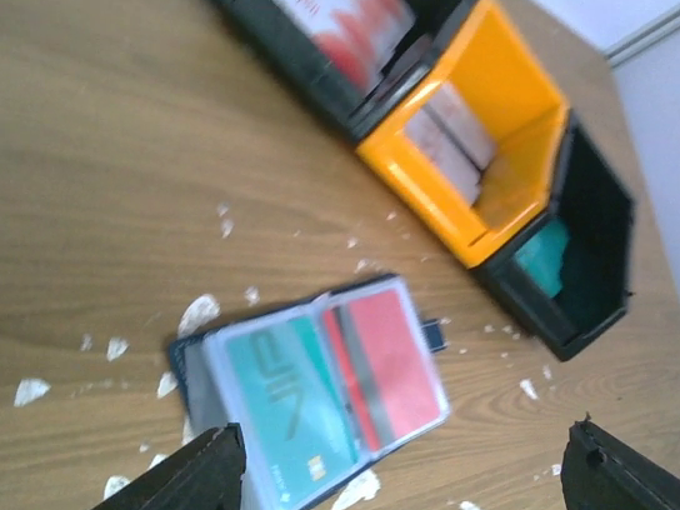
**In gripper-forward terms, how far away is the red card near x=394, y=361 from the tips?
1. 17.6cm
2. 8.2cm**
1

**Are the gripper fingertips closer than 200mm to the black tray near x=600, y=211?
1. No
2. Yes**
1

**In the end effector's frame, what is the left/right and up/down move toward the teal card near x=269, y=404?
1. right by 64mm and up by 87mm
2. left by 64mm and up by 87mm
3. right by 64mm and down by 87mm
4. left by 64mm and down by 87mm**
4

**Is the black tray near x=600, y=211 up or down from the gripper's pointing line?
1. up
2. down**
2

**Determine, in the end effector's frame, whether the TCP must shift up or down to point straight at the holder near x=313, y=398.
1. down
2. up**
1

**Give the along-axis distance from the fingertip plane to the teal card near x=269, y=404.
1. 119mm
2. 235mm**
1

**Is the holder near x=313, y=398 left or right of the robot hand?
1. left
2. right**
1

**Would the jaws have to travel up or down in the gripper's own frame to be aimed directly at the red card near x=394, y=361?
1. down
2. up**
1

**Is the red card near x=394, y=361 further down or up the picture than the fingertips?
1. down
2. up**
2

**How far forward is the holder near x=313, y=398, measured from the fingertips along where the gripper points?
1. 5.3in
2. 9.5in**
1

